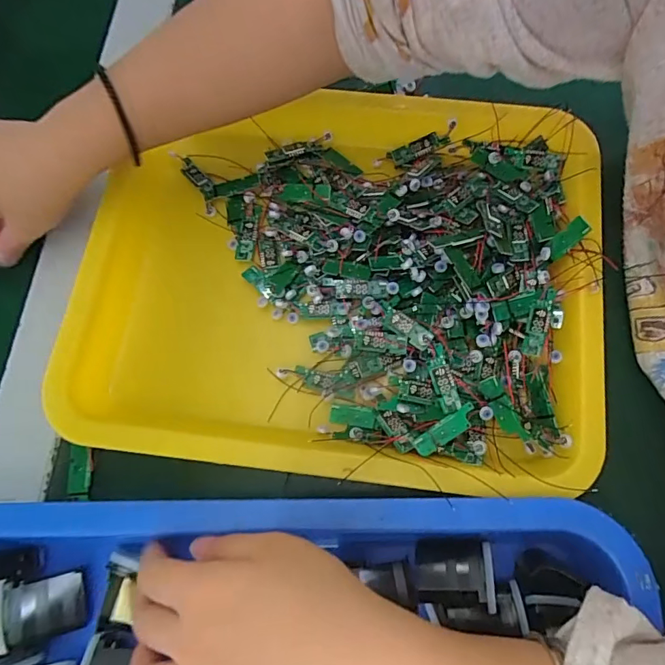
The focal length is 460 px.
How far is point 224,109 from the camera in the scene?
28.5cm

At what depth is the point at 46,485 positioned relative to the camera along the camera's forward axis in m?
0.307

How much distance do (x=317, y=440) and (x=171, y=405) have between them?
10.1cm

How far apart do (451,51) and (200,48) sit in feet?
0.466

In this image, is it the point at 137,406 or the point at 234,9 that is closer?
the point at 234,9

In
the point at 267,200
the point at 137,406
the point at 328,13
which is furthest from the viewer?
the point at 267,200

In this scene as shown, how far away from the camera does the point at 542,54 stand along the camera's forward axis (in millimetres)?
215

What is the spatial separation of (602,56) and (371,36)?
12.0cm

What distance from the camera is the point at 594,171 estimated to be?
28.8 centimetres

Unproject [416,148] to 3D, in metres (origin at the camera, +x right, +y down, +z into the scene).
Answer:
(0.062, -0.134, 0.332)

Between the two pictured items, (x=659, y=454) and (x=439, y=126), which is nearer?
(x=659, y=454)

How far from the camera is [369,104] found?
1.065 ft

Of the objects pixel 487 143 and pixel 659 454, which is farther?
pixel 487 143

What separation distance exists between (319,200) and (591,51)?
18.1cm

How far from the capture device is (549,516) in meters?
0.238

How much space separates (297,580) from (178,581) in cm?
5.8

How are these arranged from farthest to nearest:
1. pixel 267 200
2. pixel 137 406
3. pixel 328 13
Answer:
pixel 267 200 > pixel 137 406 > pixel 328 13

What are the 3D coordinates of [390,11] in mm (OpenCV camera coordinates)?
(28, -152, 215)

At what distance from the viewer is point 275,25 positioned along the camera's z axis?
0.262m

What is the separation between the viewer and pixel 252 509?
0.252 m

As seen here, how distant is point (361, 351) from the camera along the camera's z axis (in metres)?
0.297

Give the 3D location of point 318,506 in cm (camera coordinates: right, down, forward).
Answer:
(-0.7, 9.4, 25.0)

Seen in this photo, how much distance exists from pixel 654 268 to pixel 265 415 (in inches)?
10.34
